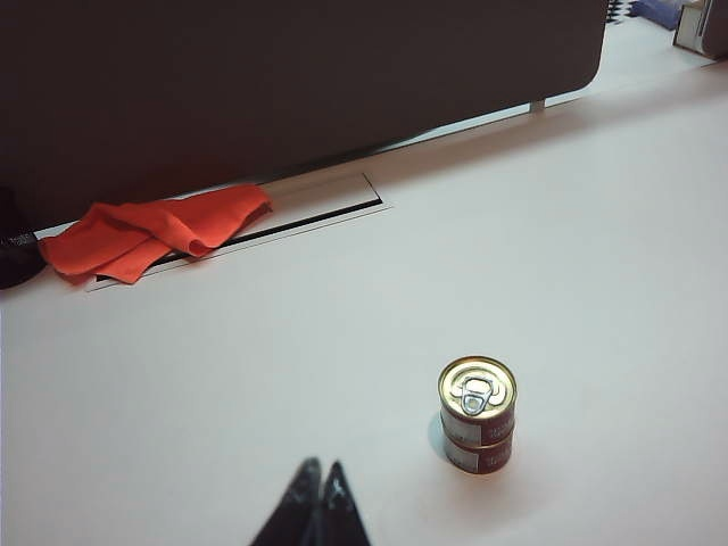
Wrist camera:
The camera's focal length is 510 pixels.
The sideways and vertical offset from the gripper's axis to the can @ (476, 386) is 8.0 centimetres right and 16.8 centimetres down.
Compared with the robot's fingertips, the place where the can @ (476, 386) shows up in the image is higher.
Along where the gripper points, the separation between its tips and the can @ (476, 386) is 21.9 centimetres.
